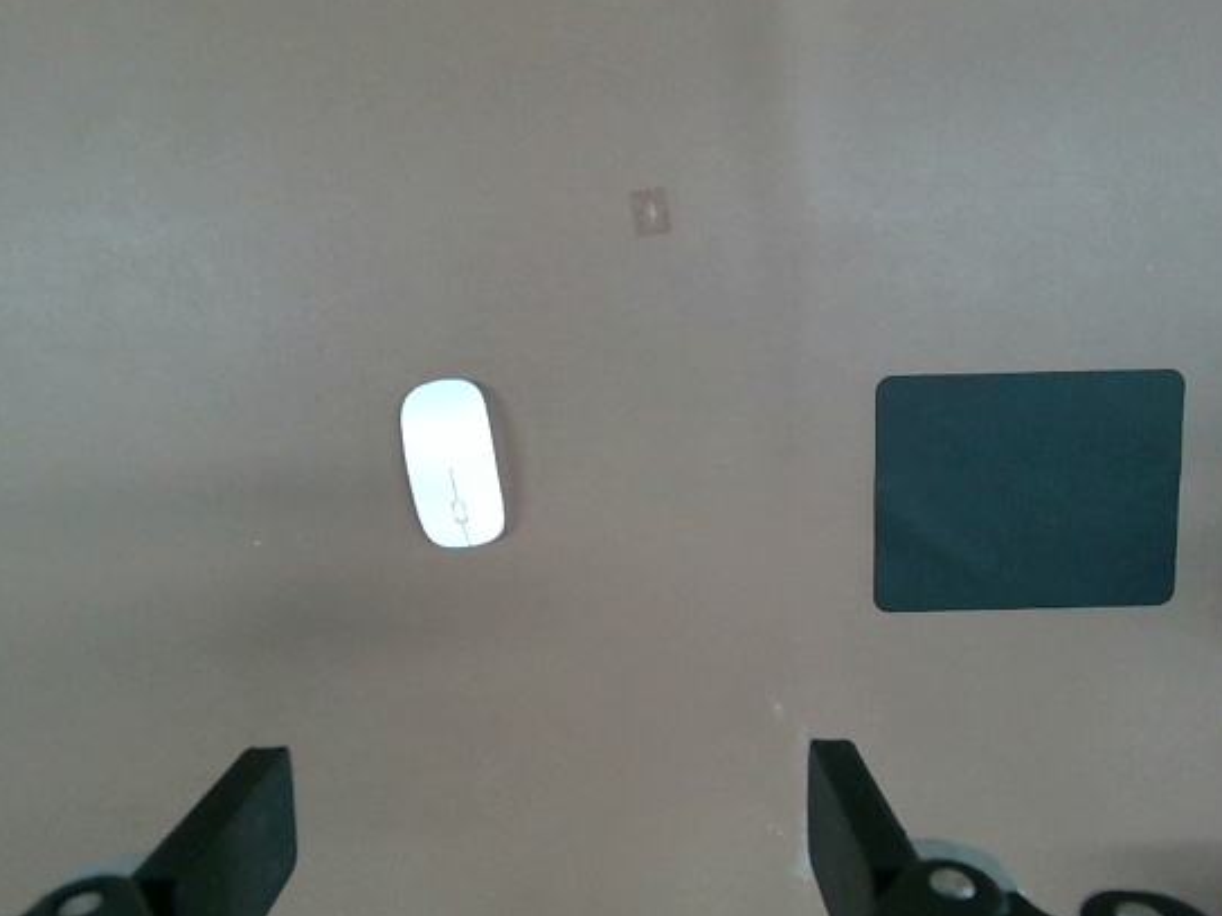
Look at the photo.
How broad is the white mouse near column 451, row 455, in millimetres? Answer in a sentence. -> A gripper closing on the white mouse near column 451, row 455 needs an opening of about 59 millimetres.
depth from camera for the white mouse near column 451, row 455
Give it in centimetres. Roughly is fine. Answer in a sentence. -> The camera sees the white mouse near column 451, row 455 at a depth of 58 centimetres.
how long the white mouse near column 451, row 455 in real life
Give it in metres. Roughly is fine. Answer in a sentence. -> The maximum extent of the white mouse near column 451, row 455 is roughly 0.11 metres.
